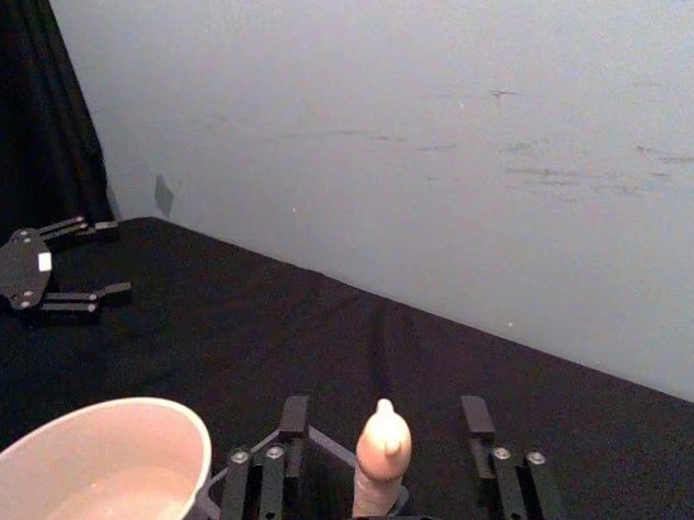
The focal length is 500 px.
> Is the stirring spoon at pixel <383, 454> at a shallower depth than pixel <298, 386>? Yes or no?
Yes.
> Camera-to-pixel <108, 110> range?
862mm.
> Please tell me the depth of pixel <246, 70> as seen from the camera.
573mm.
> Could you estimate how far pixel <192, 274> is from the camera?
655mm.
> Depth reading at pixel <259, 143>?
610mm.
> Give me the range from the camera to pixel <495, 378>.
407mm.
